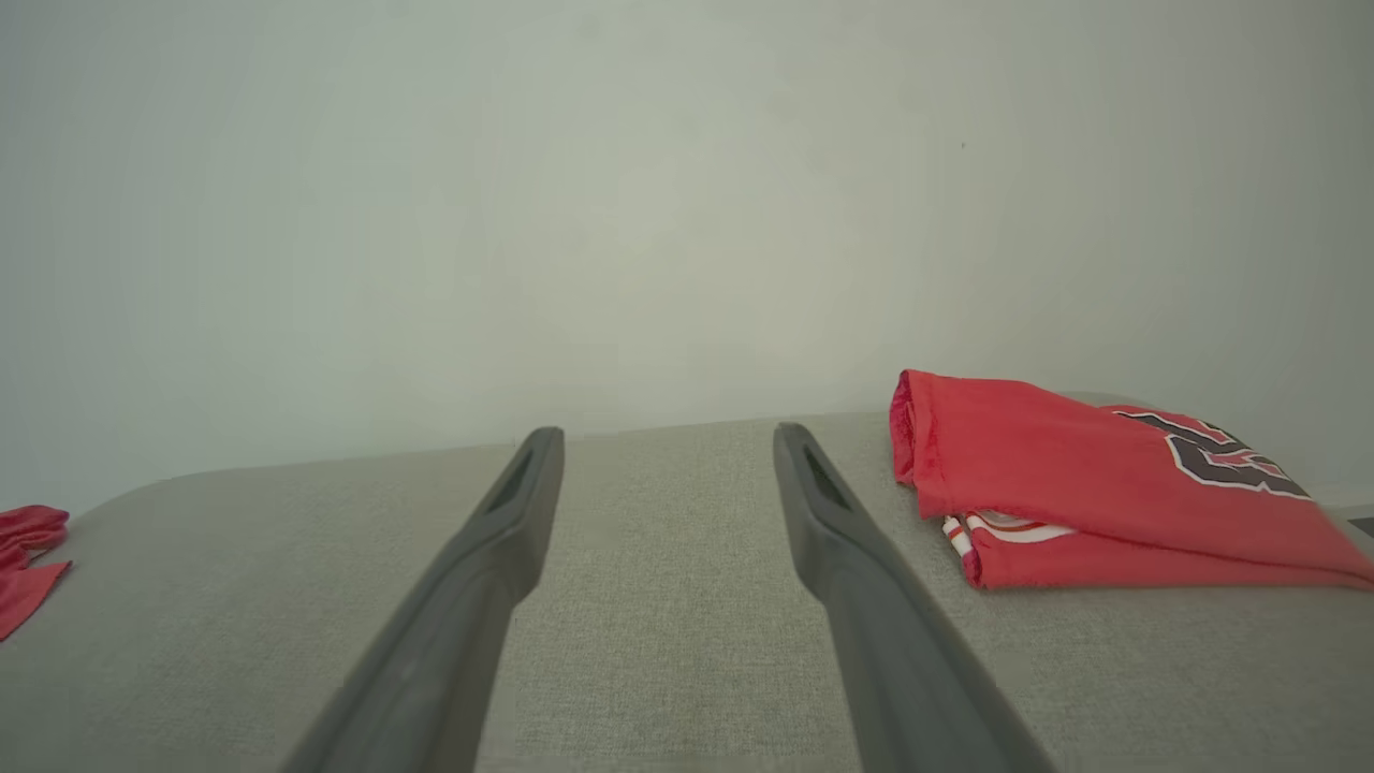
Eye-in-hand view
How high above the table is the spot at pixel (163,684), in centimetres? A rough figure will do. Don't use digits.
Zero centimetres
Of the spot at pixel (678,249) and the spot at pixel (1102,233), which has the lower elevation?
The spot at pixel (1102,233)
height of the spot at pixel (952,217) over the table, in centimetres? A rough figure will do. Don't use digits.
Twelve centimetres
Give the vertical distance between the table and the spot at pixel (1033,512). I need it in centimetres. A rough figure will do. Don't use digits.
Two centimetres
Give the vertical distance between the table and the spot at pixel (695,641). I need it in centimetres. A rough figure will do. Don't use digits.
Zero centimetres
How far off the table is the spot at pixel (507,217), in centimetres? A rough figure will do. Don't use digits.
Eighteen centimetres
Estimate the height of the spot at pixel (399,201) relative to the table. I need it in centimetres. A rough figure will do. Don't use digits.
Twenty-one centimetres
